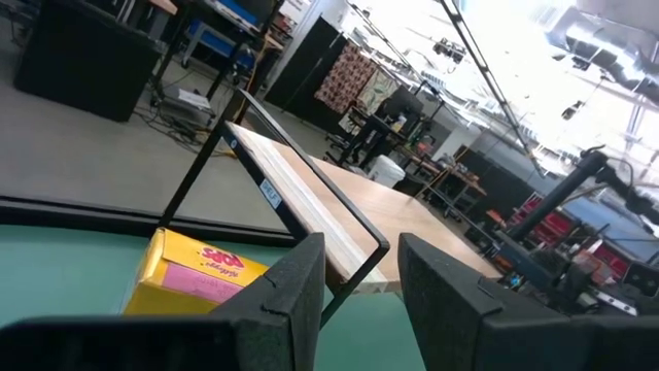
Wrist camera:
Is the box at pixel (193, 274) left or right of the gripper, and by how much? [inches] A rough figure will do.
left by 3
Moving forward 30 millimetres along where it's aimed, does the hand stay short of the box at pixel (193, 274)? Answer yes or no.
Yes.
